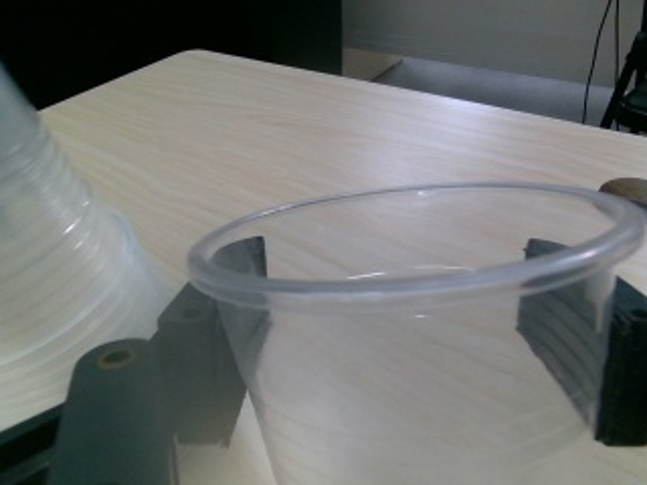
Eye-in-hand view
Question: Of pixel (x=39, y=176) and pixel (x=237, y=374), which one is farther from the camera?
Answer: pixel (x=39, y=176)

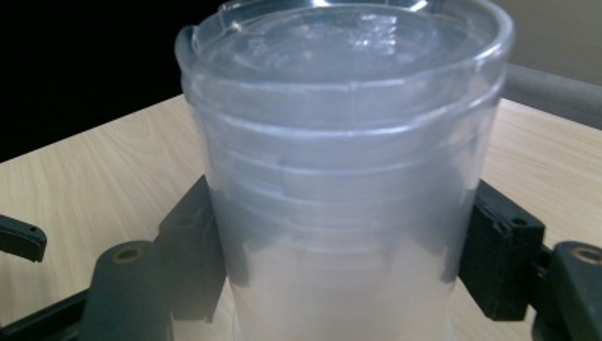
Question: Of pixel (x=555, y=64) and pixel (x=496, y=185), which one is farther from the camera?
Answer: pixel (x=555, y=64)

